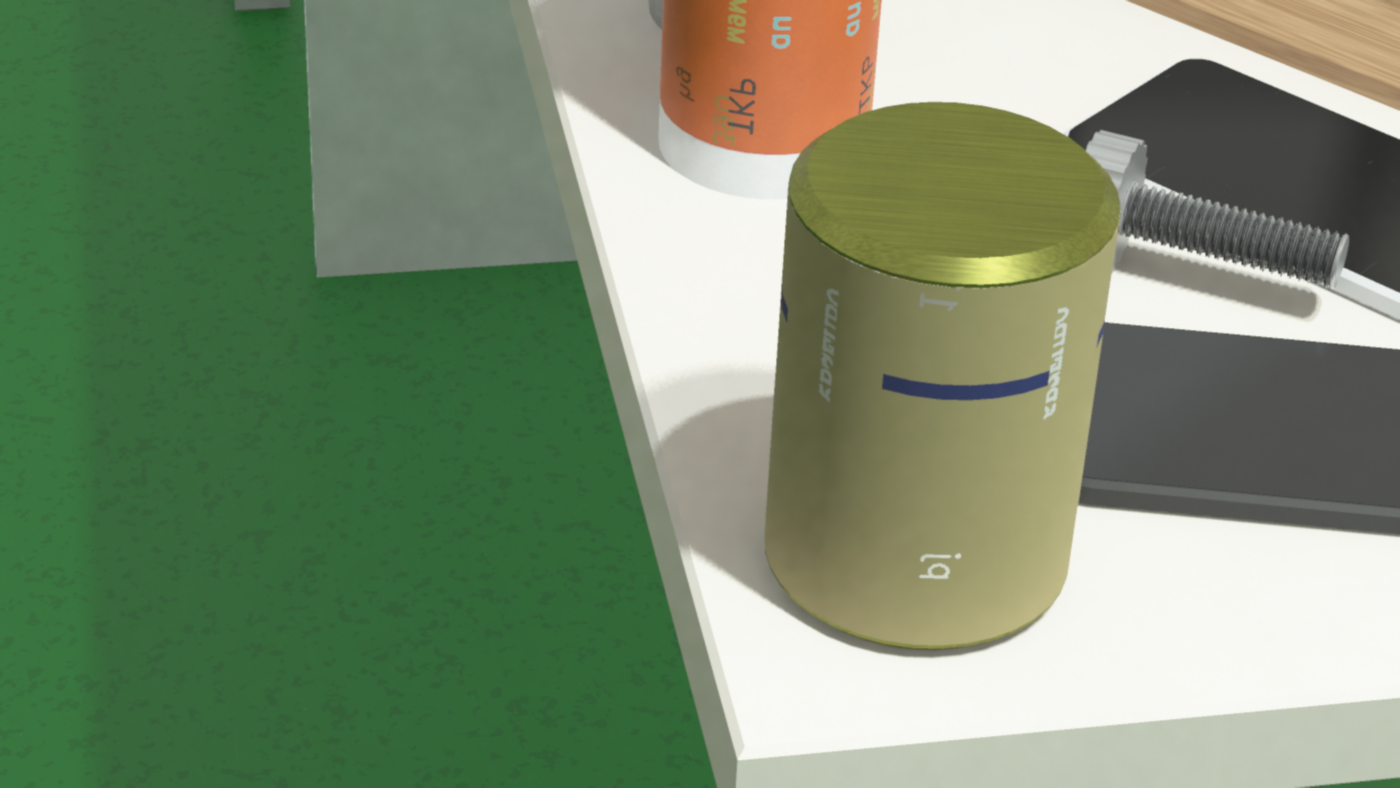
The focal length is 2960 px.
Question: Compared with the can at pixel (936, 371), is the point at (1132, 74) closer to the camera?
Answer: No.

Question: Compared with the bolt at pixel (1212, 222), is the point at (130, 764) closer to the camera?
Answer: No.

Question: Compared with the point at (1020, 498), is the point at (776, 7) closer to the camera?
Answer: No.

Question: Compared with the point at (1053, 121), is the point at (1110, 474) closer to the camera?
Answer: Yes.

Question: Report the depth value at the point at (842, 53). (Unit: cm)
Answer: Around 83 centimeters.

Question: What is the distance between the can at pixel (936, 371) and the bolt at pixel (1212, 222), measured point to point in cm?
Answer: Around 19 centimeters.

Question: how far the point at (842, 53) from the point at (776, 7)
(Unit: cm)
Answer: Around 3 centimeters.

